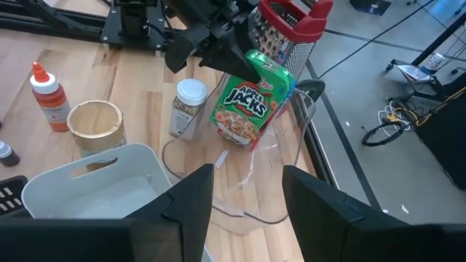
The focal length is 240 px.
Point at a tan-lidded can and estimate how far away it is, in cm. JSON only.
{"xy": [96, 124], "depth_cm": 27.8}
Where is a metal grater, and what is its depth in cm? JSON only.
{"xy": [290, 53], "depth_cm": 39.6}
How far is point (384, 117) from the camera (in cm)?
203.3
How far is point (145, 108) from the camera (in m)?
0.439
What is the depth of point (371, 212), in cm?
6.2
